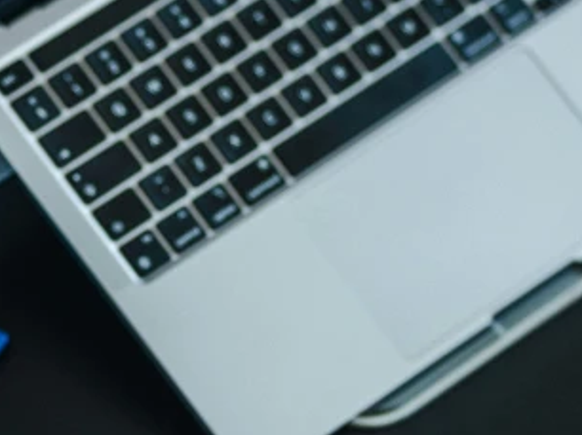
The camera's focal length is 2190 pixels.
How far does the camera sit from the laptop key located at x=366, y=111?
I'd estimate 0.98 metres.
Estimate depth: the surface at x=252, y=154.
Roughly 0.96 metres.
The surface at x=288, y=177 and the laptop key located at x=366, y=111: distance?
0.05 metres or so.
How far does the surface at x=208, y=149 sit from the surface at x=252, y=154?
I'd say 0.02 metres.
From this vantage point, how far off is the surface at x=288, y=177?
About 0.97 metres.
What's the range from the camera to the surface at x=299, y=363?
The camera is 0.95 metres from the surface at x=299, y=363.
